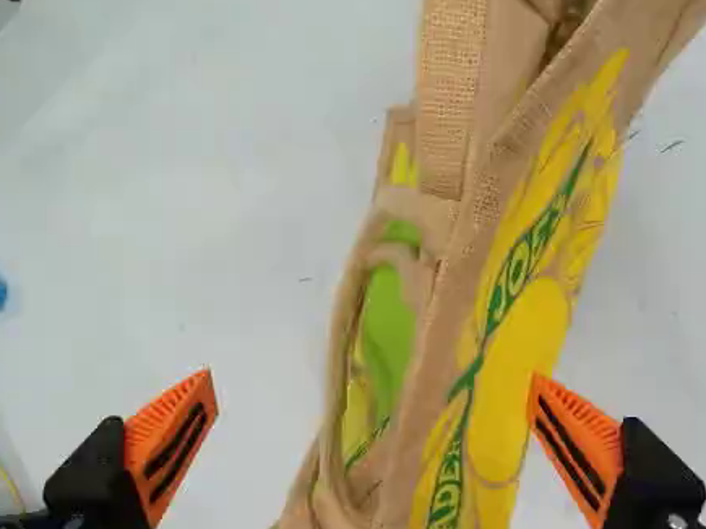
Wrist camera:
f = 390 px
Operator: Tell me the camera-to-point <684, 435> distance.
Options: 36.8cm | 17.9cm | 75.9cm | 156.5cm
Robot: 36.8cm
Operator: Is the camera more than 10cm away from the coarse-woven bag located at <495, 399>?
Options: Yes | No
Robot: Yes
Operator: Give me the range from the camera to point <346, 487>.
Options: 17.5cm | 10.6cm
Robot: 17.5cm
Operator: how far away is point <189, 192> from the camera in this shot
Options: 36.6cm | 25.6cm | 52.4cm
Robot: 52.4cm
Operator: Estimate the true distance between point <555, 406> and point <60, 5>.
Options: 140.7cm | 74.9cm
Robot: 74.9cm
